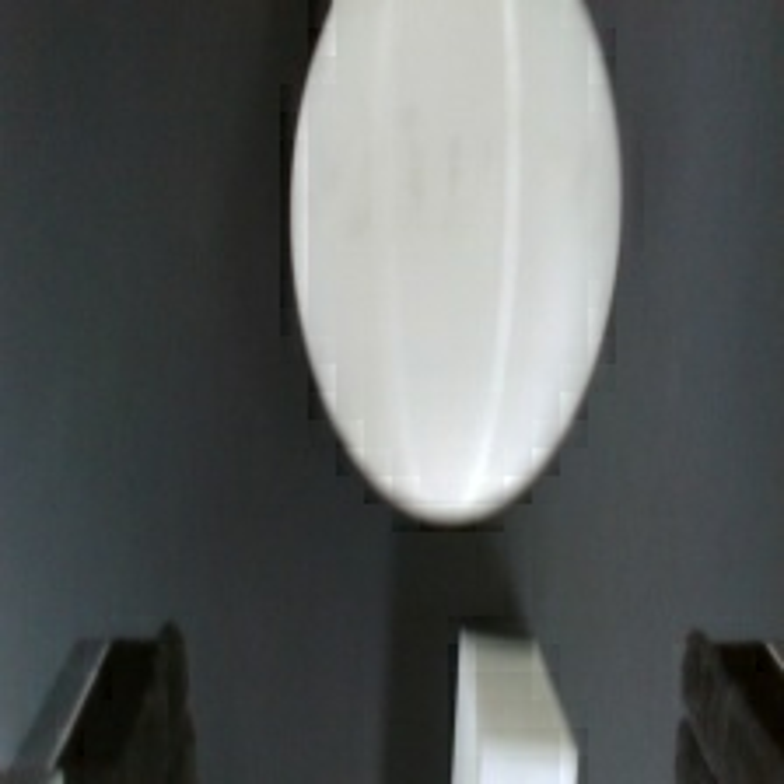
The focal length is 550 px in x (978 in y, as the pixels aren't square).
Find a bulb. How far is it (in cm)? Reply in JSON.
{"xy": [456, 246], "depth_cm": 8.4}
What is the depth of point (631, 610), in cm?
14.8
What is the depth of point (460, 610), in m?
0.146
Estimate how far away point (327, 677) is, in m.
0.146
